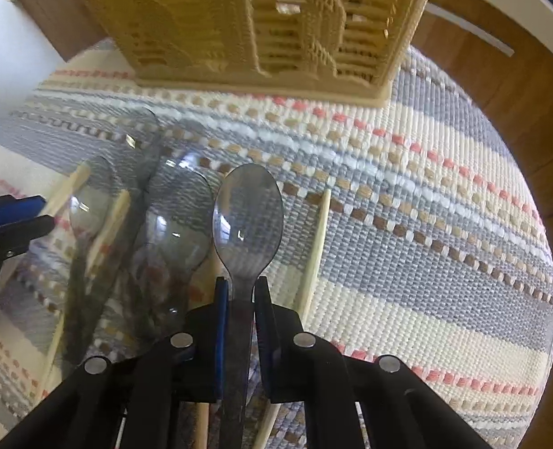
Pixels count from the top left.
Which is the more distant of pixel (x=436, y=133) and pixel (x=204, y=349)?

Between pixel (x=436, y=133) and pixel (x=204, y=349), the greater distance from the camera belongs to pixel (x=436, y=133).

Compute the depth of pixel (x=367, y=165) in camera coordinates.

The distance from the camera to pixel (x=367, y=165) comes out to 0.153m.

Could you estimate how far pixel (x=157, y=144) is from the camera?

The picture puts pixel (x=157, y=144) at a depth of 0.158m.

Tell me the distance from the camera to pixel (x=341, y=190).

Pixel (x=341, y=190) has a depth from the camera of 0.149m.

